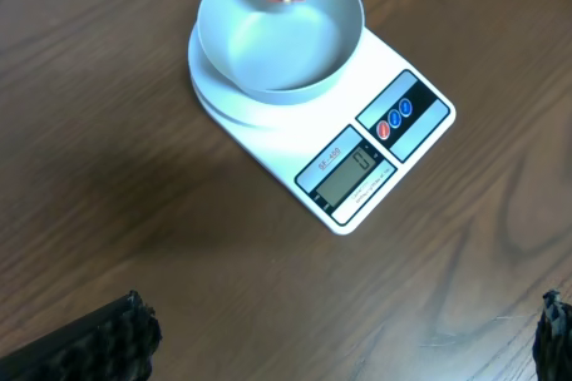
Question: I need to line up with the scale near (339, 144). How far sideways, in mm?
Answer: 8 left

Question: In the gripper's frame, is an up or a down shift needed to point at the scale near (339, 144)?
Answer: down

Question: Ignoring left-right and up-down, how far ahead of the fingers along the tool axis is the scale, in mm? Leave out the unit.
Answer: 244

